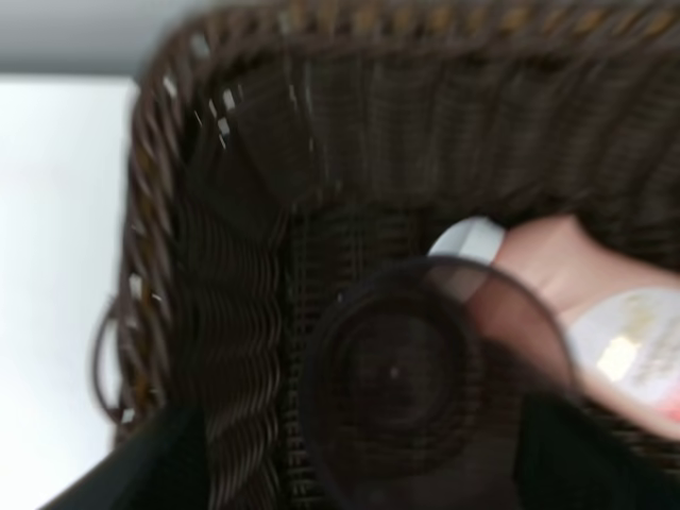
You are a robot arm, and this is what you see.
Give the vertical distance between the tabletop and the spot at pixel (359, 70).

7 cm

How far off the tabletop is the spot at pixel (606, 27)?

8 cm

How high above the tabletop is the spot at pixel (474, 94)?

6 cm

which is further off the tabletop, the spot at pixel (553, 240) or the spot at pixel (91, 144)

the spot at pixel (553, 240)

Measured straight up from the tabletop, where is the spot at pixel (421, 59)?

7 cm

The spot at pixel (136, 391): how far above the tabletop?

9 cm

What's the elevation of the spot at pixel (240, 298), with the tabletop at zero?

4 cm

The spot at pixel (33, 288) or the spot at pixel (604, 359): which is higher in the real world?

the spot at pixel (604, 359)

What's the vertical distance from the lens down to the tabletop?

26 cm

